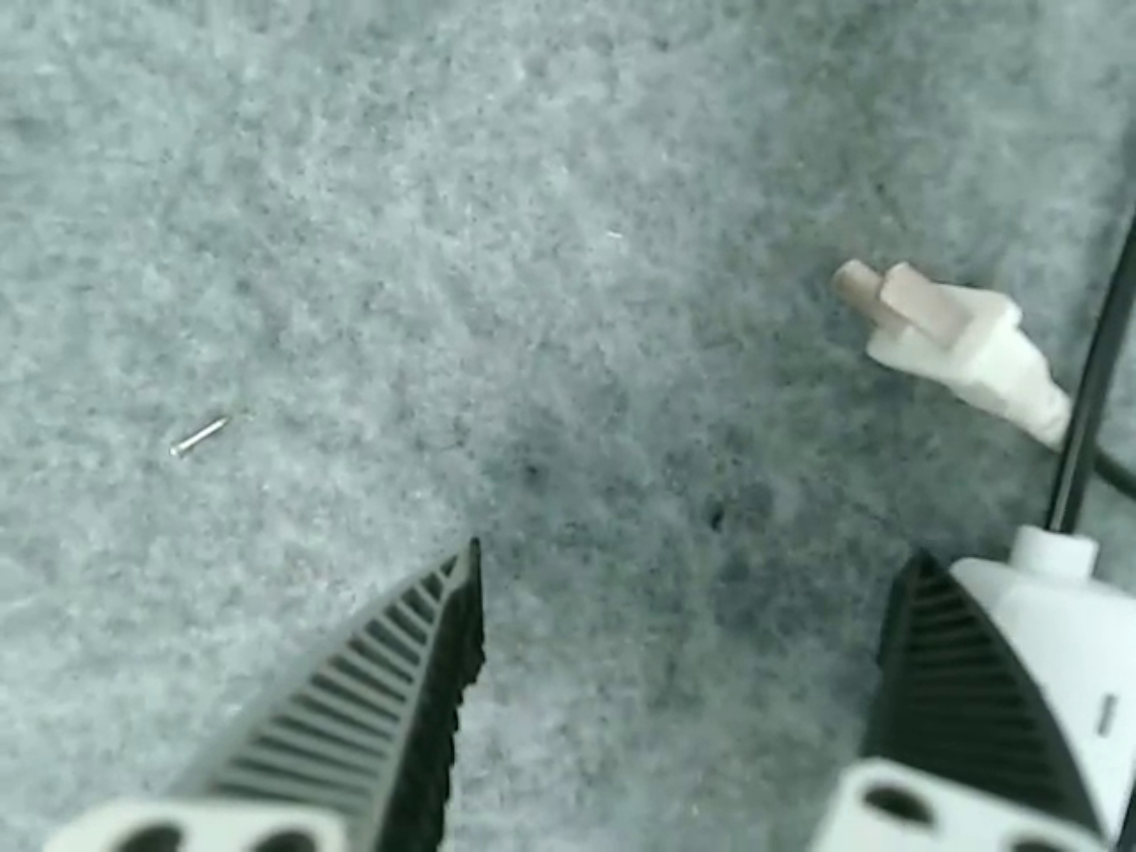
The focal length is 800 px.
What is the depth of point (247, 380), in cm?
12.9
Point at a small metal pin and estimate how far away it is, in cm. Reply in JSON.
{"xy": [219, 425], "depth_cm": 12.9}
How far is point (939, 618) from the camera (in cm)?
10.3
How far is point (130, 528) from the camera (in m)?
0.130
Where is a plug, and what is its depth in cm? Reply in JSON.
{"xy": [948, 336], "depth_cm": 11.8}
